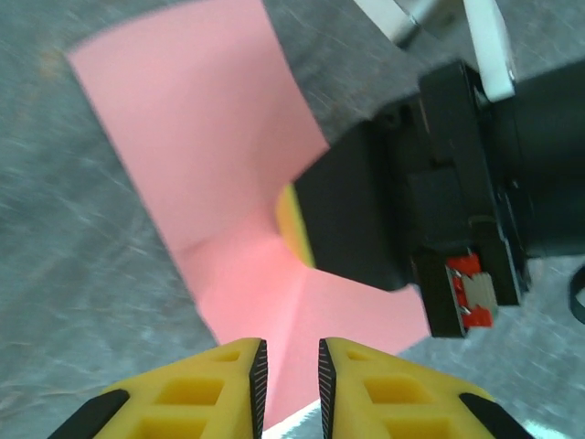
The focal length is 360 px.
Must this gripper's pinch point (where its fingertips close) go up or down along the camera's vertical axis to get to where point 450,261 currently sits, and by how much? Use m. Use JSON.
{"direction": "up", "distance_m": 0.024}

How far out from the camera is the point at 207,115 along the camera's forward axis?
17.5 cm

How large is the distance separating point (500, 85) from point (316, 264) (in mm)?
84

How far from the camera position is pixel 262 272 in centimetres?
17.6

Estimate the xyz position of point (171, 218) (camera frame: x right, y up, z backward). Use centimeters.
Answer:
(-5.5, 0.1, -16.8)

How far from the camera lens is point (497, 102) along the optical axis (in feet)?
0.318

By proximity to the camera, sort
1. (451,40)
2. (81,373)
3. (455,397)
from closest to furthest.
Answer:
(455,397) < (81,373) < (451,40)

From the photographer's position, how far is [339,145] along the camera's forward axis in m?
0.123

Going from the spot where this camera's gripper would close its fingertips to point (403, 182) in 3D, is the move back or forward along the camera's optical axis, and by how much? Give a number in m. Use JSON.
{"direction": "forward", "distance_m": 0.027}

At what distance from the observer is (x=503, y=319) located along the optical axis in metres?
0.206

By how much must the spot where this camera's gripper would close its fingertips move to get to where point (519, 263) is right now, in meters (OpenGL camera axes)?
(0.062, 0.023, -0.004)

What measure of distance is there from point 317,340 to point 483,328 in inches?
3.89

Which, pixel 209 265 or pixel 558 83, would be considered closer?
pixel 558 83

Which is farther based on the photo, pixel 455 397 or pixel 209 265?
pixel 209 265

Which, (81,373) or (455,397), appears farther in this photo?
(81,373)

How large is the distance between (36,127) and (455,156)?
171 mm

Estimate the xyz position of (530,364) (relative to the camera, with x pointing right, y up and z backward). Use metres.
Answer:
(0.142, -0.084, -0.208)

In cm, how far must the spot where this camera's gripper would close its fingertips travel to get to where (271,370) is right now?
9.0

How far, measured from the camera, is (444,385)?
0.065 meters

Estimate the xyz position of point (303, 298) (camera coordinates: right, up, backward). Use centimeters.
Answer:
(0.7, -3.9, -18.0)

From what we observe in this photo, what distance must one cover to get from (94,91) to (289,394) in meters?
0.171

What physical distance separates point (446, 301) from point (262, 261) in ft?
0.327

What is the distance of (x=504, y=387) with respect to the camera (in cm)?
20.3

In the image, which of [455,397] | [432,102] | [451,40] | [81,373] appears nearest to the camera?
[455,397]

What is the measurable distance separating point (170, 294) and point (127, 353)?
0.031 meters

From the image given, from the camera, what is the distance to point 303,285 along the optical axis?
18.0 centimetres

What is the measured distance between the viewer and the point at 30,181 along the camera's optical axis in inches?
6.14
